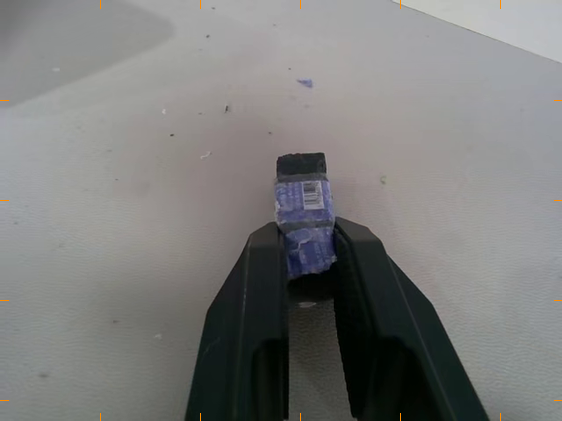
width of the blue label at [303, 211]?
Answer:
1.2 centimeters
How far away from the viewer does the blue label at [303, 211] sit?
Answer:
8.9 centimeters
